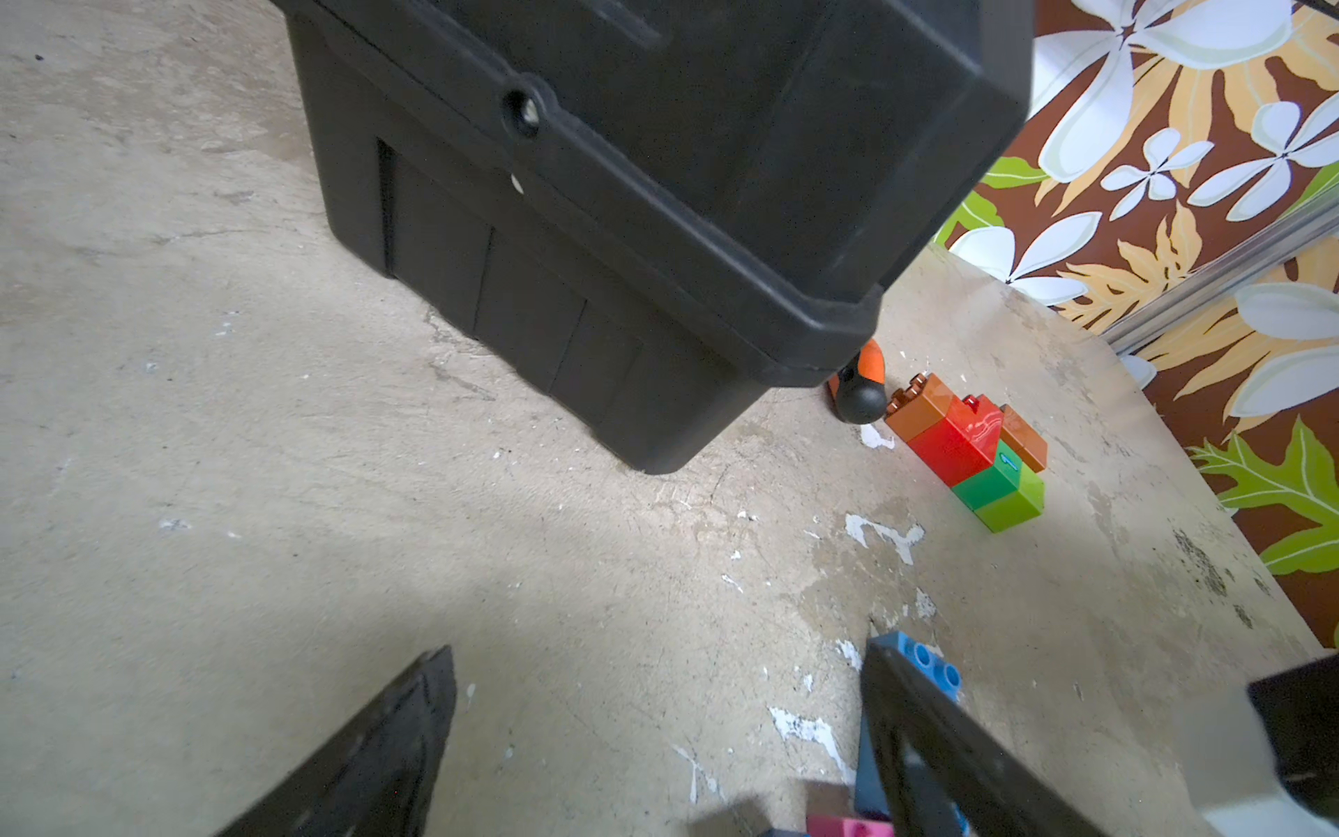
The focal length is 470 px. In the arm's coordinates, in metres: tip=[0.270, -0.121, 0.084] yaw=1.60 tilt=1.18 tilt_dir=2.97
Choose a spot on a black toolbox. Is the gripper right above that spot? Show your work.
Black toolbox: pixel (653, 190)
Going straight down, the gripper lands at: (561, 722)
Offset right in the image ≈ -0.021 m (measured in the arm's xy plane; from this camera angle, the point appears right of the landing spot)
Offset up in the image ≈ 0.093 m
Image right, in the arm's axes = (cos(yaw), sin(yaw)) = (cos(1.60), sin(1.60)) = (-0.029, 1.000)
Image up, in the arm's axes = (-sin(yaw), cos(yaw)) = (-1.000, -0.029)
Move = offset right * image right + offset up * image up = -0.021 * (-0.029, 1.000) + 0.093 * (-1.000, -0.029) = (-0.092, -0.024) m
Target = tip + move = (0.270, -0.121) + (-0.092, -0.024) = (0.178, -0.145) m
Distance to move = sqrt((-0.092)^2 + (-0.024)^2) = 0.095 m
Lined up (within 0.02 m)? 0.095 >= 0.02, so no
